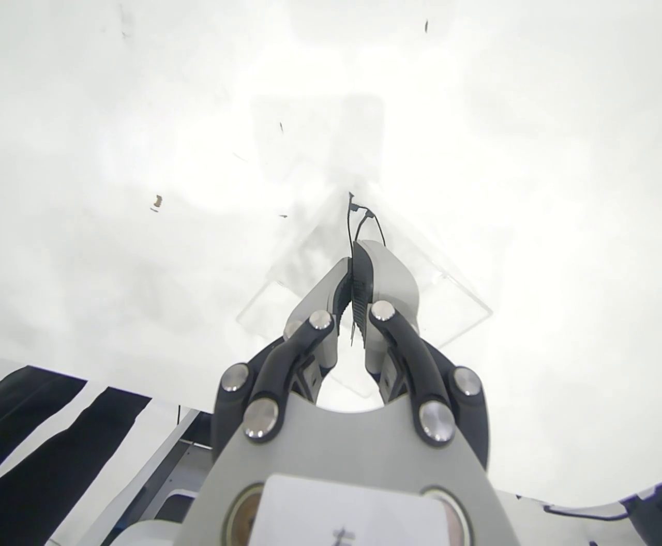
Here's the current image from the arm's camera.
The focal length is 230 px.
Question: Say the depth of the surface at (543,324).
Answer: 16.3 cm

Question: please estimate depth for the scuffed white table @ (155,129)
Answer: 12.1 cm

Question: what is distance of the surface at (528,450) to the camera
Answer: 23.0 cm

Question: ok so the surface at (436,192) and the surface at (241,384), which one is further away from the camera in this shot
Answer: The surface at (436,192)

